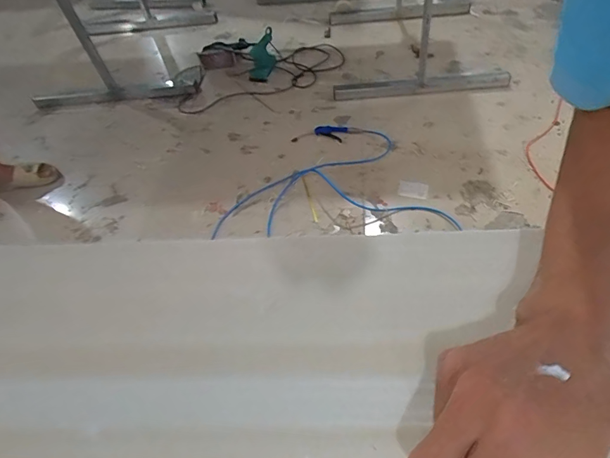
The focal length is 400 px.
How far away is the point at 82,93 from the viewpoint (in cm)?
224.6

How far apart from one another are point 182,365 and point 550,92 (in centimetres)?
186.7

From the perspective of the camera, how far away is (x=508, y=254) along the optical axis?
1.005 feet

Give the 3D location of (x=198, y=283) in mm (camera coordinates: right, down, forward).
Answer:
(-85, 44, 332)

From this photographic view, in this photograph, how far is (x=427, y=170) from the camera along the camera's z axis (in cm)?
151.8

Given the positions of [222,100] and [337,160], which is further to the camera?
[222,100]

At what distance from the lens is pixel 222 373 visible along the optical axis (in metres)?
0.283

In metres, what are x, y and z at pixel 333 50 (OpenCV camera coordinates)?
(0.149, -0.906, 2.044)

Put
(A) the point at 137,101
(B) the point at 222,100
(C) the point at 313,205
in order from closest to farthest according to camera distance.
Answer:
(C) the point at 313,205 → (B) the point at 222,100 → (A) the point at 137,101

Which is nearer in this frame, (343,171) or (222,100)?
(343,171)

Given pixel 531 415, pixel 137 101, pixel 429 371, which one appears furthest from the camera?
pixel 137 101

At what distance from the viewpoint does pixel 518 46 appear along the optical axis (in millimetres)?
1939

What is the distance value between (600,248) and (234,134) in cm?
171.5

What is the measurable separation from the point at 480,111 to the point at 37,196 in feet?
6.405

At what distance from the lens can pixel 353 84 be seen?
1.895 metres

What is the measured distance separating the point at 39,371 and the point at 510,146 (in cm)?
163.3

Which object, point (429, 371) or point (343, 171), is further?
point (343, 171)

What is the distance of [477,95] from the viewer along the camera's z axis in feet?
5.693

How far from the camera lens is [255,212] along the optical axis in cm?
151.3

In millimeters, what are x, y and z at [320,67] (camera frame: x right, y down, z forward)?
(82, -795, 1989)

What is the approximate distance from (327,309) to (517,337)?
13.2cm

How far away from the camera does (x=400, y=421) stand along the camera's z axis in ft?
0.804

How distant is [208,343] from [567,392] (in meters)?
0.227
